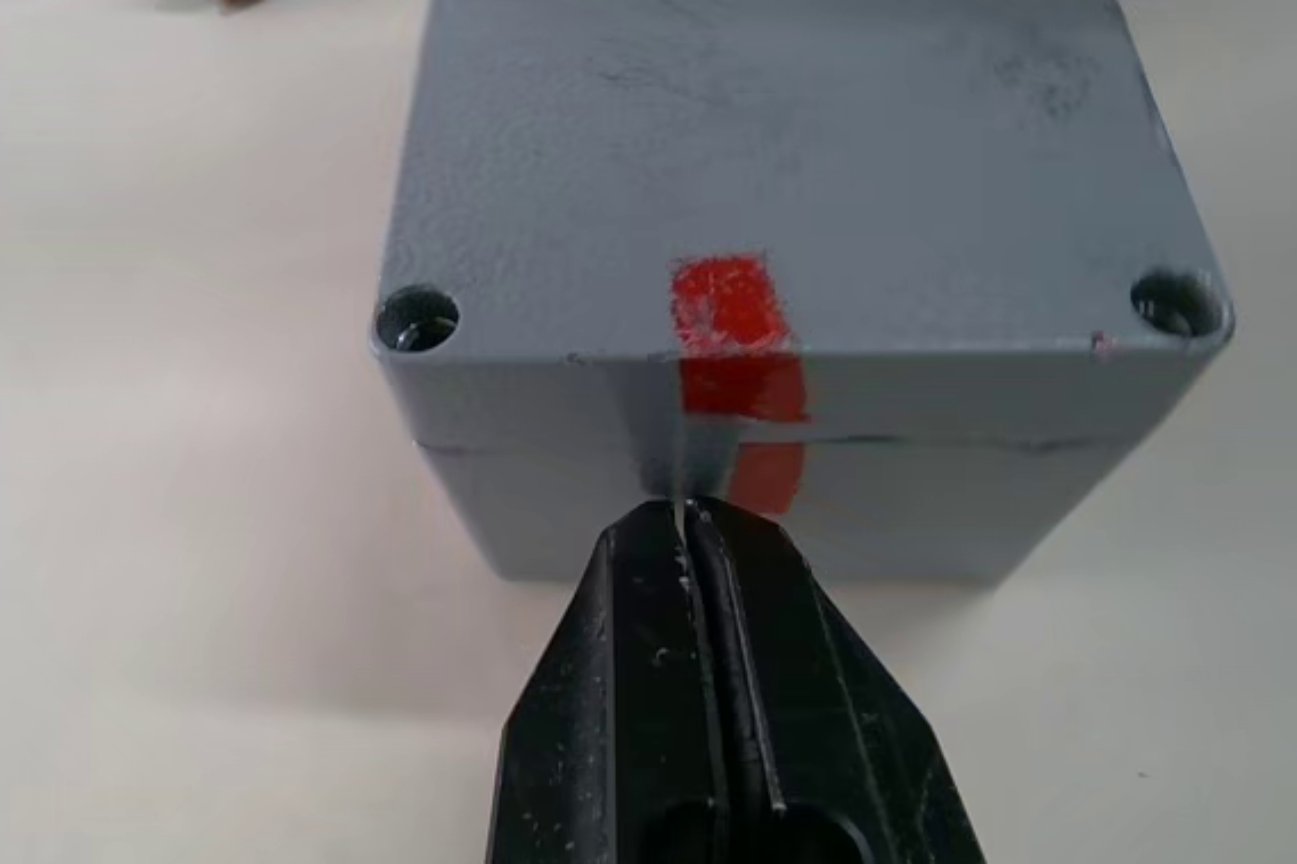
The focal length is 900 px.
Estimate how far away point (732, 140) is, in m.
0.089
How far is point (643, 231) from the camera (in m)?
0.085
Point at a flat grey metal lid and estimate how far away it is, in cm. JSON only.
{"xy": [776, 142], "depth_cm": 8.9}
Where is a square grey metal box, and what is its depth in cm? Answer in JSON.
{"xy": [867, 509], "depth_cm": 10.4}
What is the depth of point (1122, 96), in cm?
8.8
